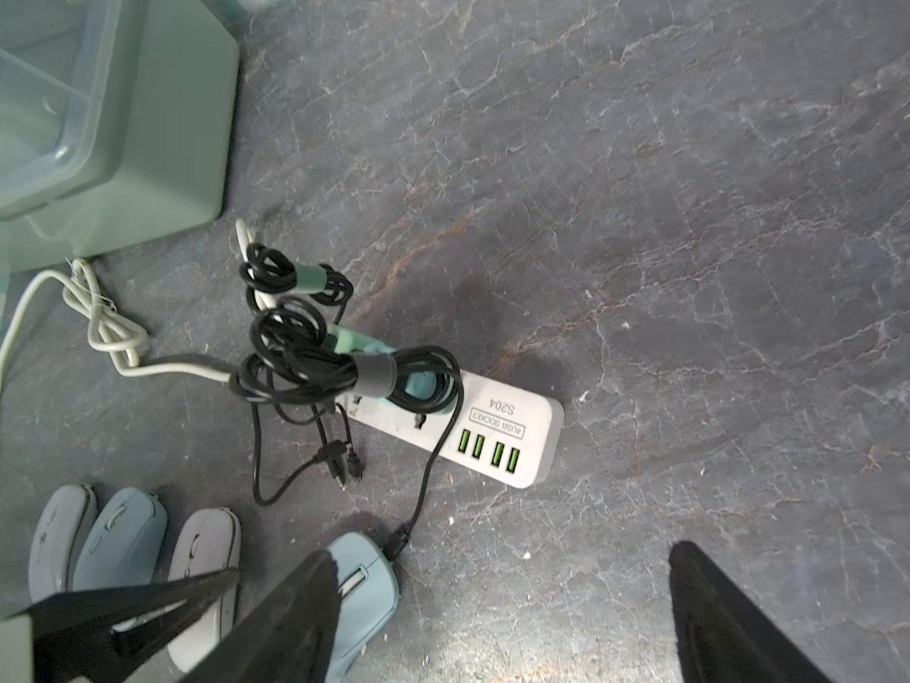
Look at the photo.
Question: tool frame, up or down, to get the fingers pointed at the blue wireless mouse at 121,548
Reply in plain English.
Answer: For pointing at the blue wireless mouse at 121,548, the required vertical shift in the gripper's own frame is down.

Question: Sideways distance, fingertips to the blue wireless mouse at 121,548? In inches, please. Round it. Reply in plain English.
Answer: The TCP must translate sideways to align with the blue wireless mouse at 121,548, by 12 inches left.

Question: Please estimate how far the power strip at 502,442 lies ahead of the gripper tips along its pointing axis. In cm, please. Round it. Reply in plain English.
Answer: To be level with the power strip at 502,442, the gripper must still advance 12 centimeters.

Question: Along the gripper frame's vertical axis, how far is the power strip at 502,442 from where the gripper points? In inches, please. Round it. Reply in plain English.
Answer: For the arm to point straight at the power strip at 502,442, its up/down shift in the gripper frame is 2 inches down.

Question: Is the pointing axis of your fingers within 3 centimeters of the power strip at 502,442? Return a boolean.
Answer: false

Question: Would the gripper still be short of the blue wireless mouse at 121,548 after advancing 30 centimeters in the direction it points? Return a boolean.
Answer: false

